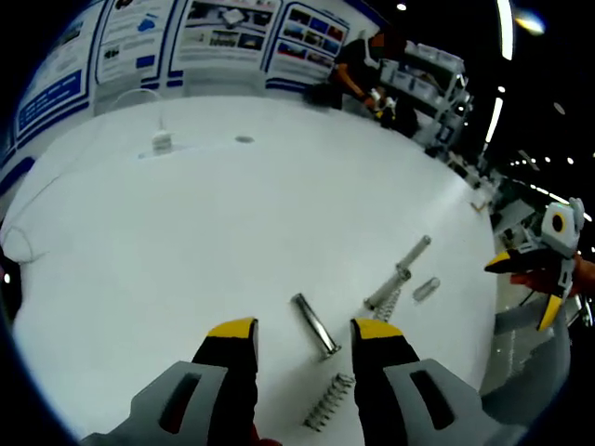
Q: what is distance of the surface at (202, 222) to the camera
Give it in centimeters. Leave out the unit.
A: 19.3
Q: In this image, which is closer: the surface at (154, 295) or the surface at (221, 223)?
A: surface at (154, 295)
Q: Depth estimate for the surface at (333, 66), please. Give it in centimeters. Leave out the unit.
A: 193.1
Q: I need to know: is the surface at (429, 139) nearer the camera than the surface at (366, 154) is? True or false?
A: false
